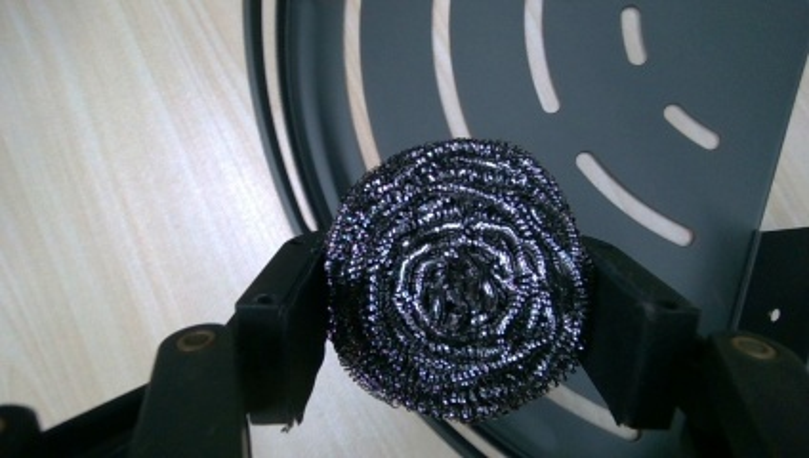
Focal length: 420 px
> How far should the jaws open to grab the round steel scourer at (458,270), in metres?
Something like 0.05 m.
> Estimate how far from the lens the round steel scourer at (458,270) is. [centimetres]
7 cm, roughly.
